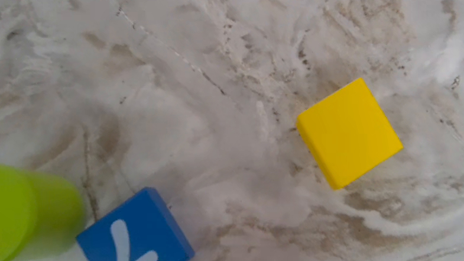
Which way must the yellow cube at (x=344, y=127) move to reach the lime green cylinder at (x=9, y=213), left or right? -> Left.
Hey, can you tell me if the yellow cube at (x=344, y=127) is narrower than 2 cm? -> No.
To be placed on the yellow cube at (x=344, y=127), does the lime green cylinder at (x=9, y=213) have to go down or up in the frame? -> Up.
